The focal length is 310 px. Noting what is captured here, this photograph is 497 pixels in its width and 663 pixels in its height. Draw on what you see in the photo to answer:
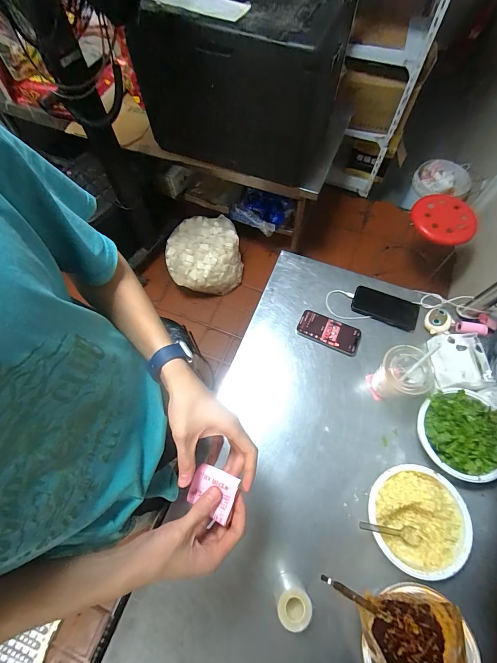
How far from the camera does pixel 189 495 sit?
381 millimetres

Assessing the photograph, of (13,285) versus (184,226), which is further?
(184,226)

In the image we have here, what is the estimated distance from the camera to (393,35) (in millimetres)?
1387

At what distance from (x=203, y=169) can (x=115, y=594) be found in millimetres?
1418

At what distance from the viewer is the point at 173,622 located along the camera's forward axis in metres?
0.547

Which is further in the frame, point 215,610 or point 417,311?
point 417,311

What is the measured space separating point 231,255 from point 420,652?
1412 mm

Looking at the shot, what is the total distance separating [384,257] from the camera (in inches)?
71.56

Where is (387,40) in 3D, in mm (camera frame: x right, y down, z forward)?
(625, -1306, 1394)

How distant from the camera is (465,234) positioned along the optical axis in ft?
4.405

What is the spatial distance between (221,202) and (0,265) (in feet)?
5.020

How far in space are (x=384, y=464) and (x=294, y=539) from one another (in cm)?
23.1

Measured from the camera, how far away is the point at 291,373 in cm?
71.2

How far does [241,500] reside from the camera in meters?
0.384

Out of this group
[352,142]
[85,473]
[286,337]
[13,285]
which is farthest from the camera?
[352,142]

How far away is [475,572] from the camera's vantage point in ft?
1.843

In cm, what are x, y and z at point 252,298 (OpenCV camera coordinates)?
(2.1, -18.0, 169.0)

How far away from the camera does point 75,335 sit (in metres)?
0.303

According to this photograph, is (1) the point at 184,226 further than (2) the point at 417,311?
Yes

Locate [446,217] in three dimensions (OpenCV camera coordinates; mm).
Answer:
(902, -517, 1410)

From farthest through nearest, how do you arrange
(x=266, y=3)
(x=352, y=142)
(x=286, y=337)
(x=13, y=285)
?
(x=352, y=142) → (x=266, y=3) → (x=286, y=337) → (x=13, y=285)

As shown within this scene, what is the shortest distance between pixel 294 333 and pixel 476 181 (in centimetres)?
199.0

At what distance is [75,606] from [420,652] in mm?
520
